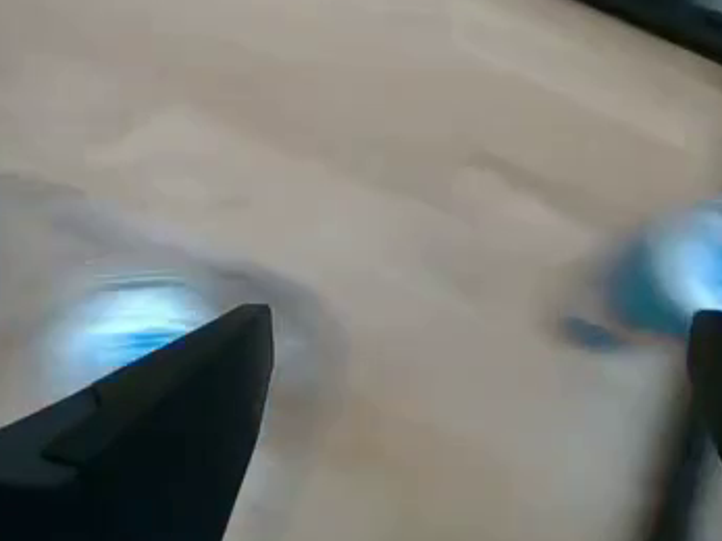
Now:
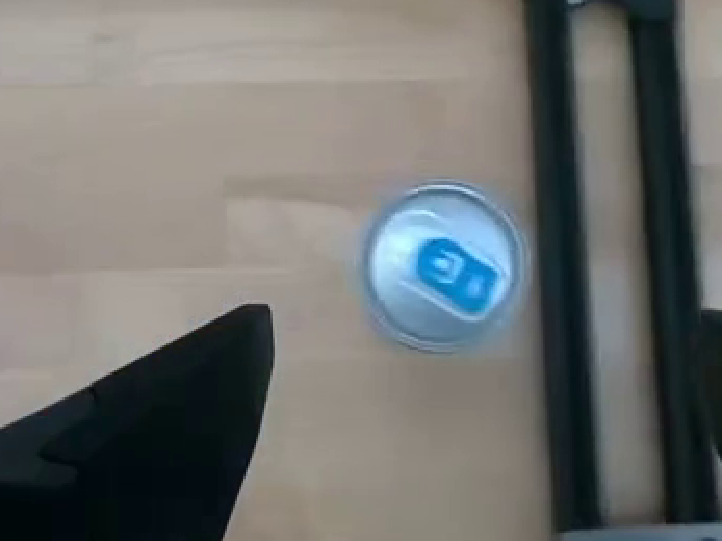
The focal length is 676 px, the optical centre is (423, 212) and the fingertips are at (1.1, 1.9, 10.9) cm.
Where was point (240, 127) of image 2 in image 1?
[500, 111]
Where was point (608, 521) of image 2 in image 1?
out of view
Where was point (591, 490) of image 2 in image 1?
[681, 528]
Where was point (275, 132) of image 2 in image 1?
[526, 127]
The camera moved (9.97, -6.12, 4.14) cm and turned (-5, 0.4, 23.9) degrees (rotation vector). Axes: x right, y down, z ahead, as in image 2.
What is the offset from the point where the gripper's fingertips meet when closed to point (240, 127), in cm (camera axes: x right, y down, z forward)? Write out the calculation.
In image 1: (500, 111)
Lens distortion: small
Corrected for the turn = (500, 111) rotated by (5, -0.4, -23.9) degrees = (436, 29)
Shift in x = 436 - 240 = 196 px
Pixels from centre = 436 - 423 = 13 px
Depth = (focal length * move right - pixels from centre * move ahead) / shift = (676 * 9.97 - 13 * 4.14) / 196 = (6739.72 - 53.82) / 196 = 6685.9 / 196 = 34.1 cm
Right of the camera = (x - centre x) * depth / focal length = (240 - 423) * 34.1 / 676 = -9.2 cm
Down from the camera = (y - centre y) * depth / focal length = (127 - 212) * 34.1 / 676 = -4.3 cm
Offset = (right, down, depth) - fingertips = (-9.2, -4.3, 34.1) - (1.1, 1.9, 10.9) = (-10.3, -6.2, 23.2) cm
Between the fingers? no
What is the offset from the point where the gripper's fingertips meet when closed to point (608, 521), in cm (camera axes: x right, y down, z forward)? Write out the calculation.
In image 1: out of view, so can't triangulate
Estimated depth ≈ 31.0 cm
Right of the camera ≈ 8.6 cm
Down from the camera ≈ 14.3 cm
Offset = (right, down, depth) - fingertips = (8.6, 14.3, 31.0) - (1.1, 1.9, 10.9) = (7.5, 12.4, 20.1) cm
Between the fingers? no
